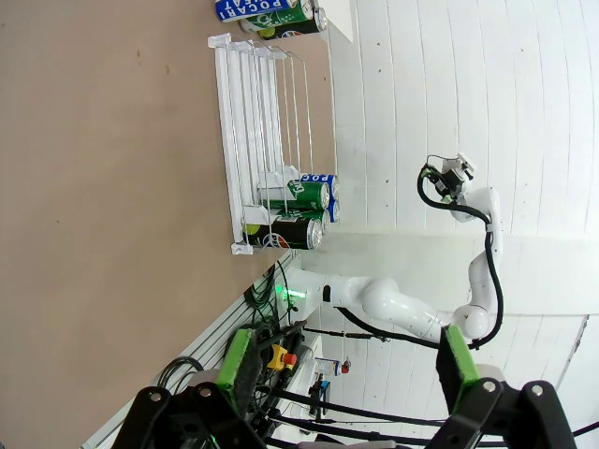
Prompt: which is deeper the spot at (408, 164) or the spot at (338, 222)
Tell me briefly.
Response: Looks like the spot at (338, 222).

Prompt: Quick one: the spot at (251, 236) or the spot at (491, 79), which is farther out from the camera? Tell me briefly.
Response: Farther: the spot at (491, 79)

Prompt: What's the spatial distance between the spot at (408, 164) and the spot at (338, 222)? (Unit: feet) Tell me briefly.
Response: Looks like 2.0 ft.

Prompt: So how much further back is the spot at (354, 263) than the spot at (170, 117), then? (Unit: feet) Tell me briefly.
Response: Looks like 5.8 ft.

